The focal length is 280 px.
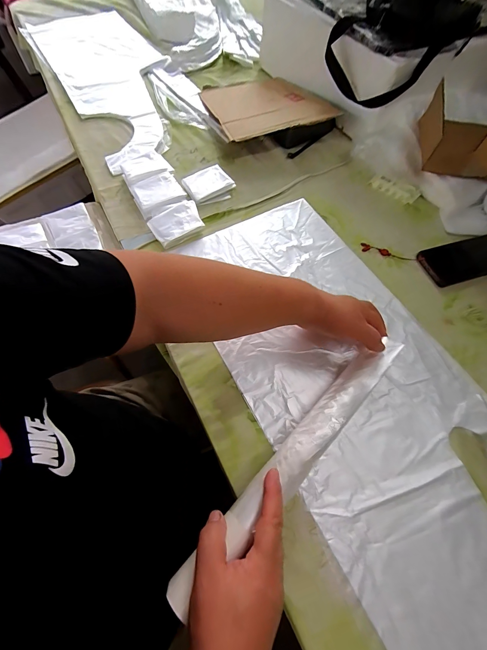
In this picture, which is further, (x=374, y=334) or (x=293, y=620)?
(x=374, y=334)

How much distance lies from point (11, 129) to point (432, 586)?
6.414ft

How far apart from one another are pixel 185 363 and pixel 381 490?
0.303 meters

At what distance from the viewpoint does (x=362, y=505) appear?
340mm

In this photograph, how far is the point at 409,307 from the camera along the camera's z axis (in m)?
0.483

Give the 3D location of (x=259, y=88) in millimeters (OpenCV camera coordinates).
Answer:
(36, -600, 737)

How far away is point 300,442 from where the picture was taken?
322mm

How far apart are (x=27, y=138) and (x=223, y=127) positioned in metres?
1.250

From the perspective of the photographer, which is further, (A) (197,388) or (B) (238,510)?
(A) (197,388)

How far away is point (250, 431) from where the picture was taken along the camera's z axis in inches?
14.63

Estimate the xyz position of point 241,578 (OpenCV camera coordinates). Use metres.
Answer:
(-0.002, 0.214, 0.229)

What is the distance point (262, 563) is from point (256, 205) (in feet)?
1.837

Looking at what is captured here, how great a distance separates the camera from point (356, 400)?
35.5 cm

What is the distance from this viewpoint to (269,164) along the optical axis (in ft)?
2.114

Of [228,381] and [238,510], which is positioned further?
[228,381]

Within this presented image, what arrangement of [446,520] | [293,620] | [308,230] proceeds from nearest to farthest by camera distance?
[293,620], [446,520], [308,230]

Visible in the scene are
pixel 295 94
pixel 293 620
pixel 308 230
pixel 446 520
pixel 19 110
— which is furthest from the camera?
pixel 19 110

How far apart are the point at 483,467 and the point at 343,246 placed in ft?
1.255

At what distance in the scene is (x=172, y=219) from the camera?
1.704 feet

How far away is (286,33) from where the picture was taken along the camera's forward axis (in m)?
0.756

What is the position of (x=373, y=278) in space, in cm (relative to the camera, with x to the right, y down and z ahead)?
(22.0, -7.8, 49.7)

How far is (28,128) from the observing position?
4.181ft

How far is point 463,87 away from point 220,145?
1.743 feet
